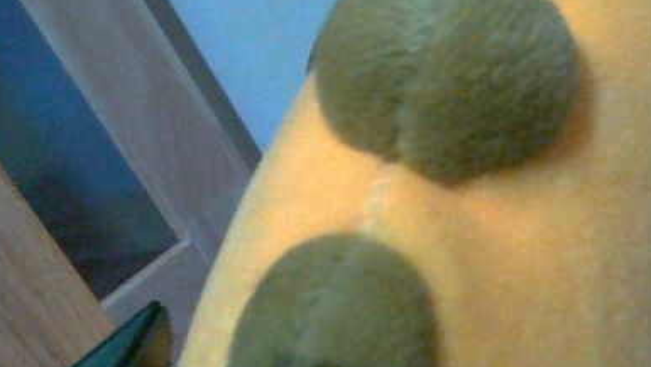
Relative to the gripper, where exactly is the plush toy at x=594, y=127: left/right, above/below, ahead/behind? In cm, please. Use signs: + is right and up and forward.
+1.5, +4.0, -1.5
